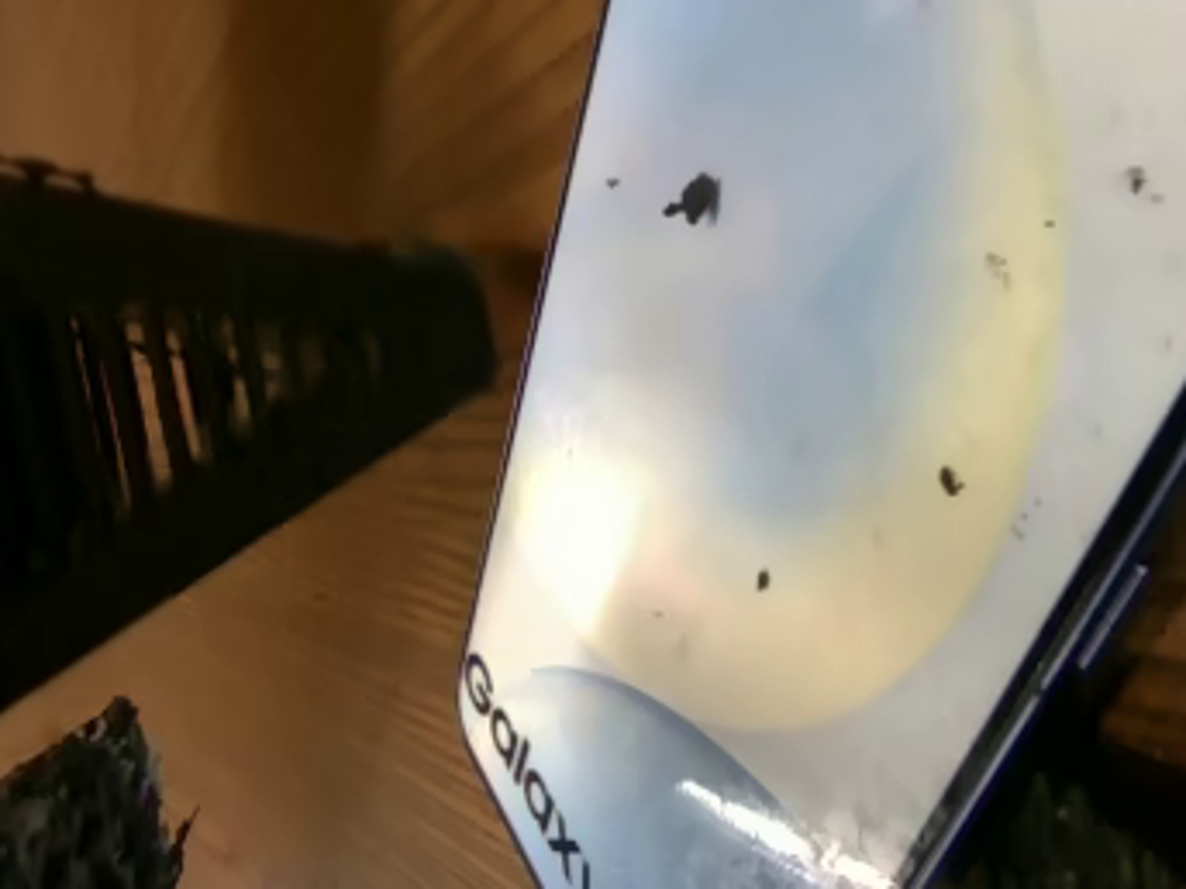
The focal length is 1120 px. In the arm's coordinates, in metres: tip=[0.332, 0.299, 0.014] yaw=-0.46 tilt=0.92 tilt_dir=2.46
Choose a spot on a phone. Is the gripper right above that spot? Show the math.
Phone: pixel (1070, 12)
Where the gripper would land: (802, 684)
Offset right in the image: about 0.020 m
Offset up in the image: about 0.063 m
Image right, in the arm's axes = (cos(yaw), sin(yaw)) = (cos(-0.46), sin(-0.46)) = (0.896, -0.444)
Image up, in the arm's axes = (-sin(yaw), cos(yaw)) = (0.444, 0.896)
Move = offset right * image right + offset up * image up = 0.020 * (0.896, -0.444) + 0.063 * (0.444, 0.896) = (0.046, 0.048) m
Target = tip + move = (0.332, 0.299) + (0.046, 0.048) = (0.378, 0.347) m
Length of the move = sqrt(0.046^2 + 0.048^2) = 0.066 m
Lined up (within 0.02 m)? 0.066 >= 0.02, so no
